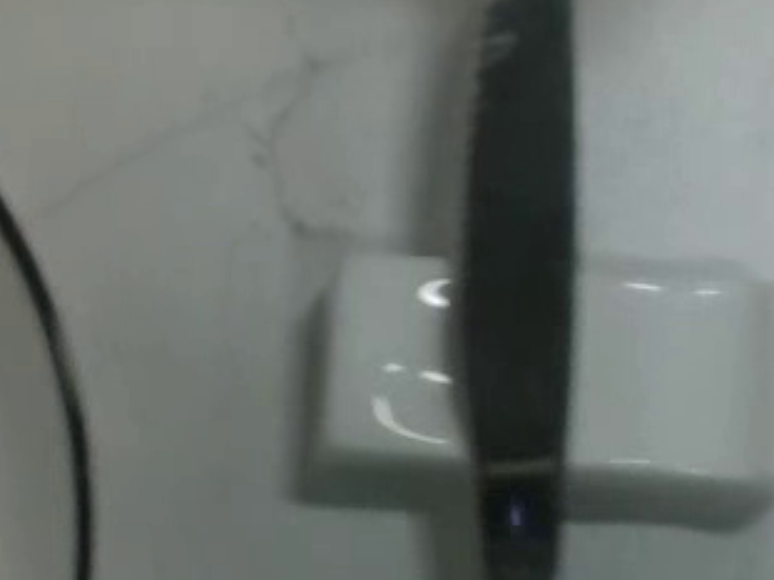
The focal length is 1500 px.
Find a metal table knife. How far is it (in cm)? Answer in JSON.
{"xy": [518, 272], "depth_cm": 21.1}
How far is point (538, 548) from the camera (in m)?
0.215
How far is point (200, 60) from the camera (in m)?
0.235
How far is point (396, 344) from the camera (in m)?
0.215
